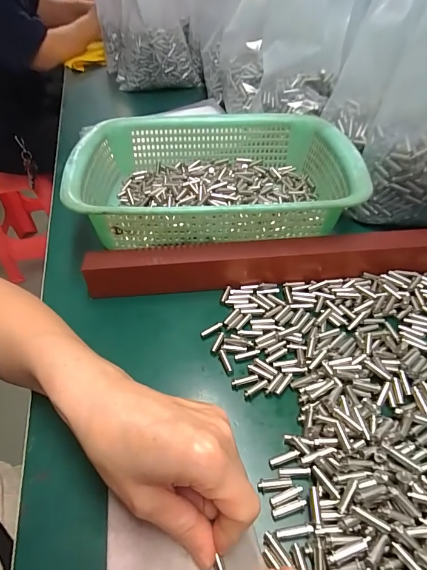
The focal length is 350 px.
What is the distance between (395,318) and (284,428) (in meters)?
0.14

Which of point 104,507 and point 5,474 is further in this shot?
point 5,474

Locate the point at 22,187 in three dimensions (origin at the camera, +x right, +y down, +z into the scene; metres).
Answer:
(-0.667, -0.332, 1.215)

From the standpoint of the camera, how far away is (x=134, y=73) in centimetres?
75.1

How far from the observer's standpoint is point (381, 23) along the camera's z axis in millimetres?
399

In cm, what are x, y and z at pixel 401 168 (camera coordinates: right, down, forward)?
(18.2, -11.1, 35.2)

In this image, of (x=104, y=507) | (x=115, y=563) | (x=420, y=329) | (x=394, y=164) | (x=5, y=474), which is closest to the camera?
(x=115, y=563)

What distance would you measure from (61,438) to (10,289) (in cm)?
13.8

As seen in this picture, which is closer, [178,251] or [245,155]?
[178,251]

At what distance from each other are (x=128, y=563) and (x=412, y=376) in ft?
0.74

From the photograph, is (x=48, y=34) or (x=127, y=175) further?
(x=48, y=34)

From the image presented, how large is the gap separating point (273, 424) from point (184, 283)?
150 mm

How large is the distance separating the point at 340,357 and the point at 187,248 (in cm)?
16.6

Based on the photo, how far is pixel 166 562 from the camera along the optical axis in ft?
0.60

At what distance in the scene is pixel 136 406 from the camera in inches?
7.35

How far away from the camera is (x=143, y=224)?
330mm

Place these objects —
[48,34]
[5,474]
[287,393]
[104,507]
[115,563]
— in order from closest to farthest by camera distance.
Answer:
[115,563] → [104,507] → [287,393] → [5,474] → [48,34]

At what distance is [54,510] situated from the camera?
0.674ft

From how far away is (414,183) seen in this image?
35.4cm

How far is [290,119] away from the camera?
1.537 feet

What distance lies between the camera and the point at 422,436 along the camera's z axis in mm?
231

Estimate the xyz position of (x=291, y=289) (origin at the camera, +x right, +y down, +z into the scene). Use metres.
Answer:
(0.073, 0.007, 0.334)

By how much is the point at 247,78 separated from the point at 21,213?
1.35 metres
